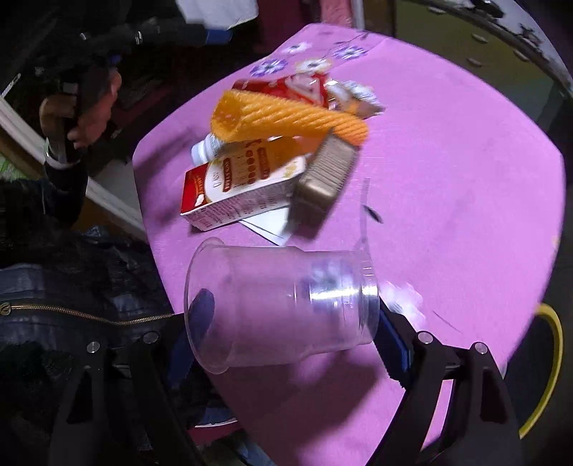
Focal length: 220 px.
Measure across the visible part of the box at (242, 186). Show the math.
Actual span ≈ 6.0 cm
Opposite edges: (232, 153), (252, 215)
Apparent span = √((252 - 232)² + (215 - 153)²) = 65 px
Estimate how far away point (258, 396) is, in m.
0.141
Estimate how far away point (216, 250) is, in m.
0.091
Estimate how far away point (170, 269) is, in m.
0.203
